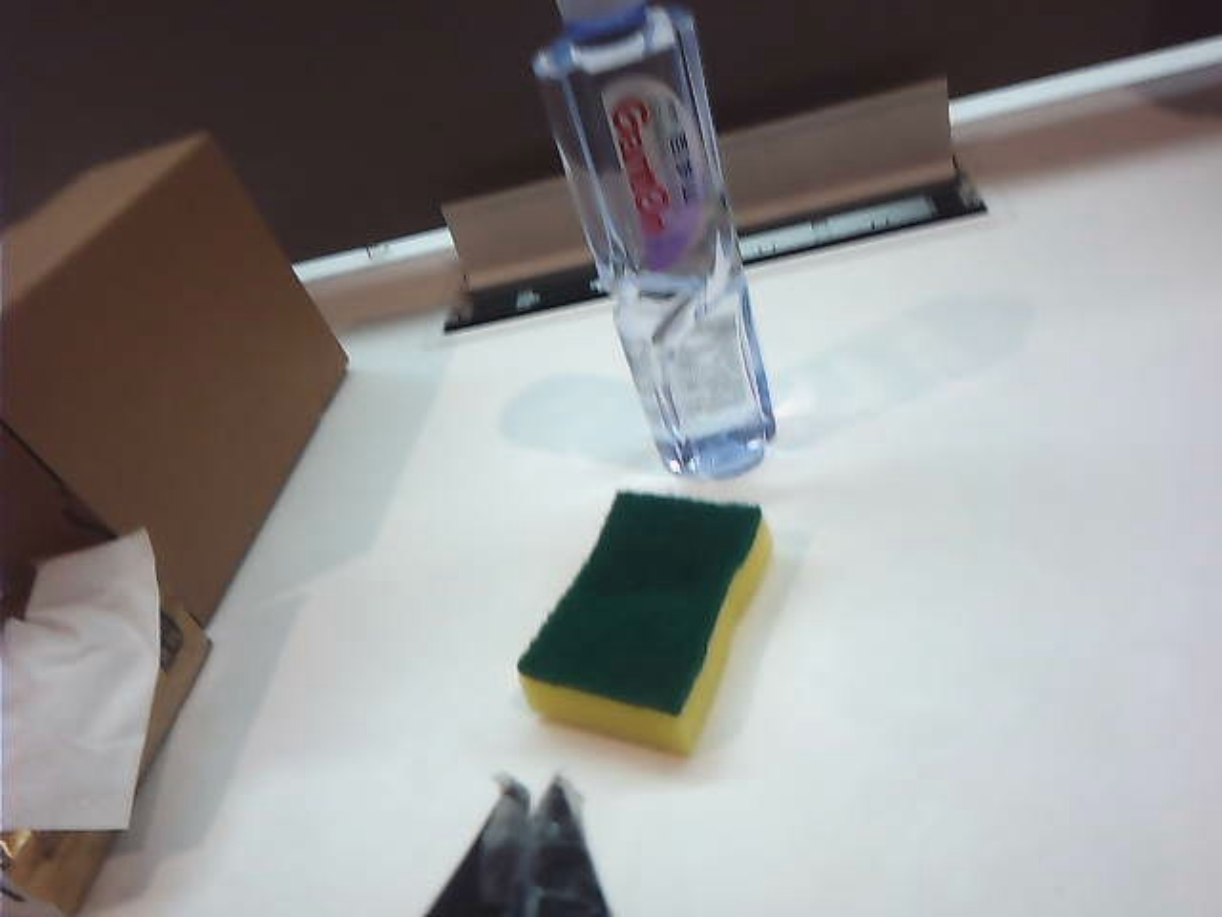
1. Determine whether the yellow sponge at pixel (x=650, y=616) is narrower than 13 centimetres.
Yes.
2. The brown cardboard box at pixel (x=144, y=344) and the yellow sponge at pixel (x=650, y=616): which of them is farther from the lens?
My answer is the brown cardboard box.
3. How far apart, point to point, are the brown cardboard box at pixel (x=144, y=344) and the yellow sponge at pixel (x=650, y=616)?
Around 11.4 inches, point to point.
